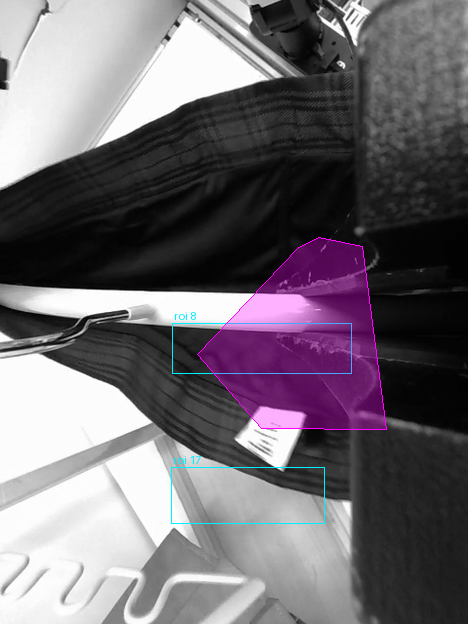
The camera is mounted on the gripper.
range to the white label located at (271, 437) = 21 centimeters
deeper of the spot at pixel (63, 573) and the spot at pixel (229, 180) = the spot at pixel (63, 573)
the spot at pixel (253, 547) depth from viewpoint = 61 centimeters
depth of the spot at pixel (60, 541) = 59 centimeters
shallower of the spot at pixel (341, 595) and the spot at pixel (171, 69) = the spot at pixel (341, 595)
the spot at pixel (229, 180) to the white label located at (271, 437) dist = 16 centimeters
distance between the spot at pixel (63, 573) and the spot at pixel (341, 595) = 41 centimeters
